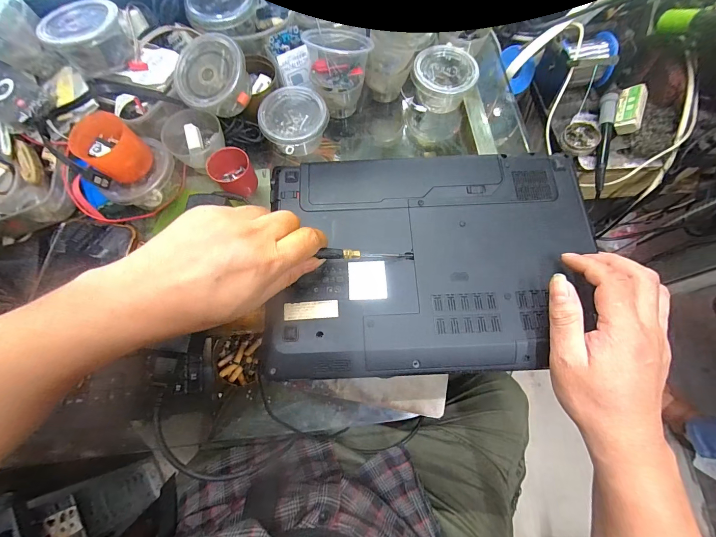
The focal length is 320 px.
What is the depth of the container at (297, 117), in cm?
38.5
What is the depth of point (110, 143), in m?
0.30
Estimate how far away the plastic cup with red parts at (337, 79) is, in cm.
38.2
